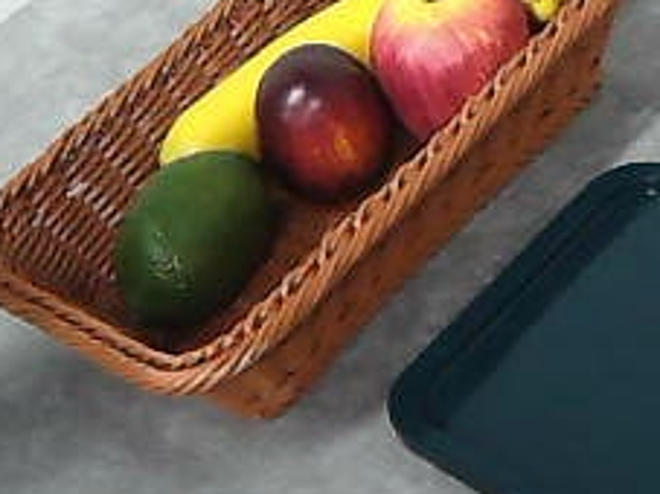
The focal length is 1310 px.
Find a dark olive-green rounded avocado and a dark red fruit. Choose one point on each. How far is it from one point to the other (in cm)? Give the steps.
Dark olive-green rounded avocado: pixel (193, 236), depth ≈ 53.6 cm
Dark red fruit: pixel (324, 117), depth ≈ 55.1 cm
Difference across the image ≈ 7.4 cm
Depth difference = 55.1 - 53.6 = 1.5 cm
Straight-line distance = √(difference across the image² + depth difference²) = √(7.4² + 1.5²) = 7.6 cm
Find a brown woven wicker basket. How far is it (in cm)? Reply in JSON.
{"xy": [463, 184], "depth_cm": 54.0}
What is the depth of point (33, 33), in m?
0.82
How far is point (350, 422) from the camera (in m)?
0.51
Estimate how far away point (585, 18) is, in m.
0.53
